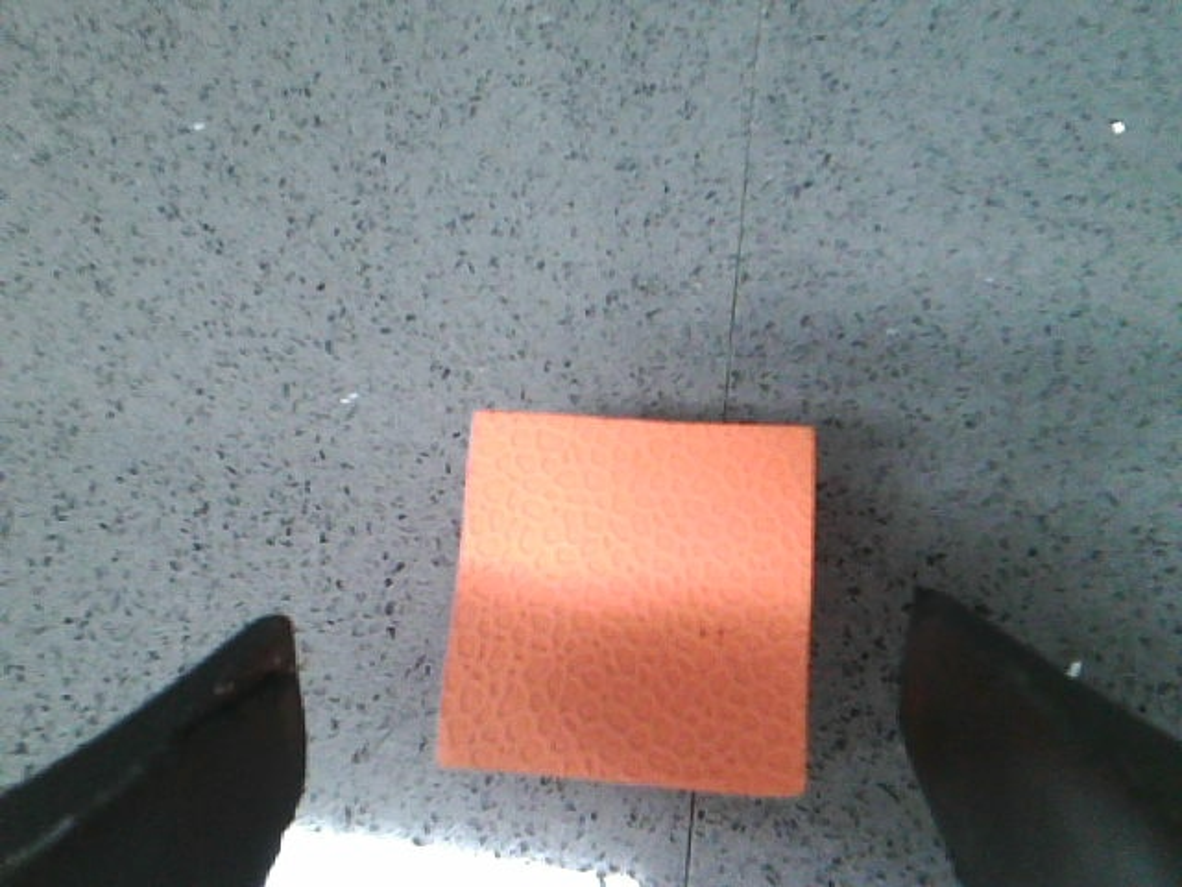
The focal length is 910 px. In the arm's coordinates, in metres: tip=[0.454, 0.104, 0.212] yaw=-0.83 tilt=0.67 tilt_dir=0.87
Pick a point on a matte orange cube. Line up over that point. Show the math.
Matte orange cube: at (632, 599)
Spot straight below the gripper: (629, 680)
Error right in the picture ≈ 0.001 m
Error up in the picture ≈ 0.013 m
Picture right, in the arm's axes = (cos(yaw), sin(yaw)) = (cos(-0.83), sin(-0.83)) = (0.675, -0.738)
Picture up, in the arm's axes = (-sin(yaw), cos(yaw)) = (0.738, 0.675)
Move = error right · picture right + error up · picture up = 0.001 · (0.675, -0.738) + 0.013 · (0.738, 0.675) = (0.010, 0.008) m
Goal = tip + move = (0.454, 0.104) + (0.010, 0.008) = (0.464, 0.112) m
Distance to move = √(0.010² + 0.008²) = 0.013 m
Lined up already (within 0.02 m)? 0.013 < 0.02, so yes
